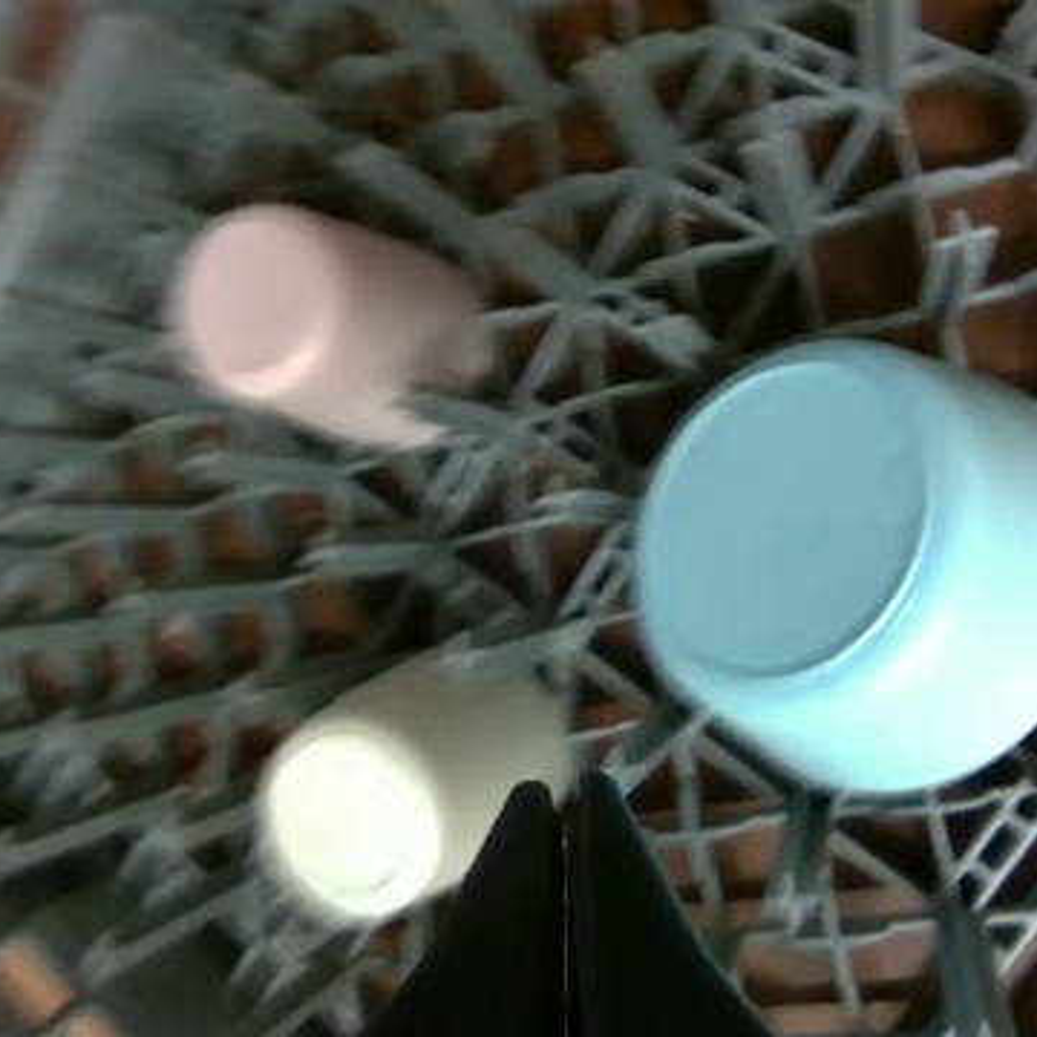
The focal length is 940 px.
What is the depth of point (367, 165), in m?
0.306
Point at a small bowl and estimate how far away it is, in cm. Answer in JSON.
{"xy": [877, 534], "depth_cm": 20.3}
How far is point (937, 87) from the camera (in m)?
0.294
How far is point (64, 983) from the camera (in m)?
0.344
